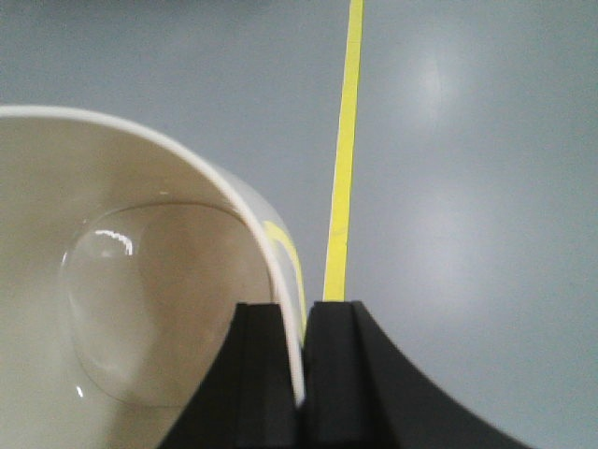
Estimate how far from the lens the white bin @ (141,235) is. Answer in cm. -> 21.3 cm
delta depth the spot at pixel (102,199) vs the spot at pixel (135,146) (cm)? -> 4.2 cm
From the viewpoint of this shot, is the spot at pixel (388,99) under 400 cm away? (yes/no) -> Yes
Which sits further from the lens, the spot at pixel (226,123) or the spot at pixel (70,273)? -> The spot at pixel (226,123)
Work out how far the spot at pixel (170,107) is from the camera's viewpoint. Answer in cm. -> 144.4 cm
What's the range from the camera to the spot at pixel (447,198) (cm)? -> 137.4 cm
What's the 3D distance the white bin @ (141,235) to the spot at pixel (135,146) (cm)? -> 7.5 cm
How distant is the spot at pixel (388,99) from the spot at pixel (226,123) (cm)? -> 59.1 cm
